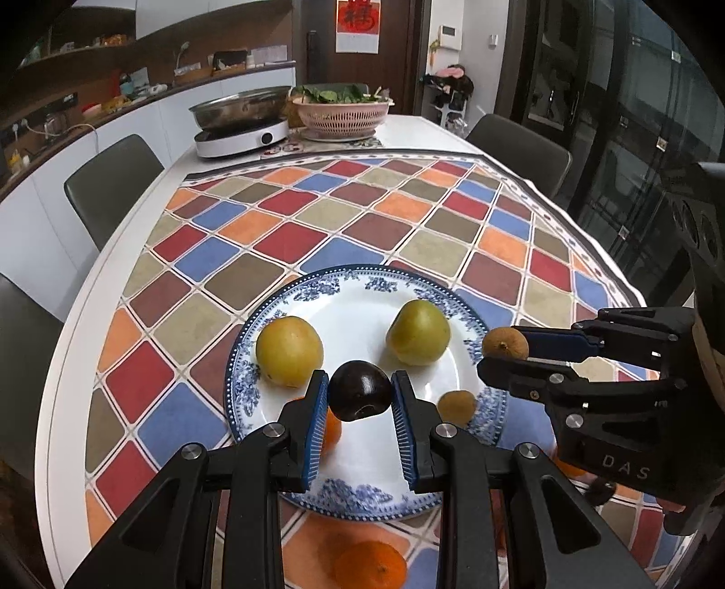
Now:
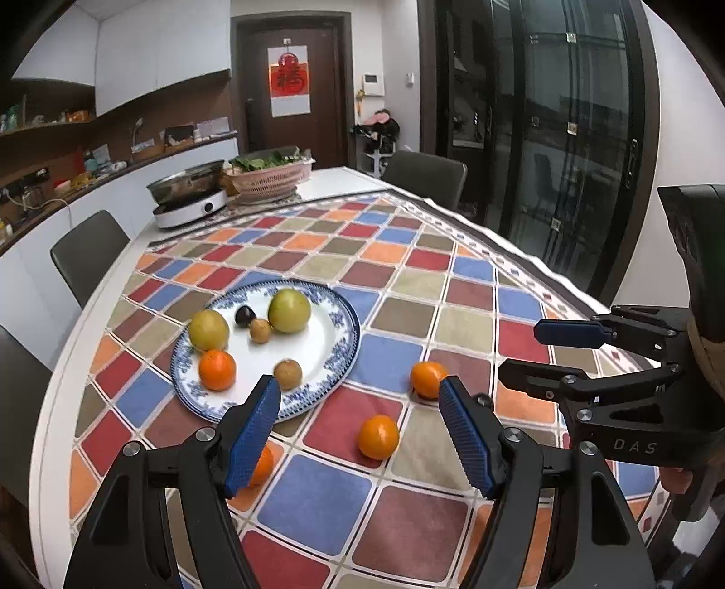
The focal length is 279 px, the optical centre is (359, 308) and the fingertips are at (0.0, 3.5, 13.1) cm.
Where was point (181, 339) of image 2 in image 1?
[238, 348]
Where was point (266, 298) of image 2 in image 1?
[369, 294]
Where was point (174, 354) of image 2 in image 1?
[229, 376]
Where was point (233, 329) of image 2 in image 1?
[323, 342]
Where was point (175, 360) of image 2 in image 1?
[231, 386]
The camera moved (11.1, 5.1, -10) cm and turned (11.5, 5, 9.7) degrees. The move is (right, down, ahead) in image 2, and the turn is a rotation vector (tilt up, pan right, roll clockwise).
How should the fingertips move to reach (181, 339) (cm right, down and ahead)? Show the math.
Match in image 1: (238, 348)
Lens distortion: significant, but it mostly cancels in the depth
Without the rotation = (238, 348) rotated by (-11.5, -5, -9.7) degrees = (214, 435)
Shift in y = 435 − 339 = 96 px
Pixels from centre = 435 − 308 = 127 px
Depth = (focal length × move down − pixels from centre × move ahead) / shift = (279 × 5.1 − 127 × (-10)) / 96 = (1422.9 − (-1270)) / 96 = 2692.9 / 96 = 28.1 cm
Right of the camera ≈ -21.2 cm
Down from the camera ≈ 3.7 cm
Offset = (right, down, depth) − fingertips = (-21.2, 3.7, 28.1) − (0.0, 3.5, 13.1) = (-21.2, 0.2, 15.0) cm
If I closed now, would that point be between the fingertips? no
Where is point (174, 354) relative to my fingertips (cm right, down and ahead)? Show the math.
Match in image 1: (229, 376)
Lens distortion: significant, but it mostly cancels in the depth
Without the rotation = (229, 376) rotated by (-11.5, -5, -9.7) degrees = (206, 471)
Shift in y = 471 − 354 = 117 px
Pixels from centre = 471 − 308 = 163 px
Depth = (focal length × move down − pixels from centre × move ahead) / shift = (279 × 5.1 − 163 × (-10)) / 117 = (1422.9 − (-1630)) / 117 = 3052.9 / 117 = 26.1 cm
Right of the camera ≈ -20.9 cm
Down from the camera ≈ 5.2 cm
Offset = (right, down, depth) − fingertips = (-20.9, 5.2, 26.1) − (0.0, 3.5, 13.1) = (-20.9, 1.7, 13.0) cm
If I closed now, would that point be between the fingertips? no
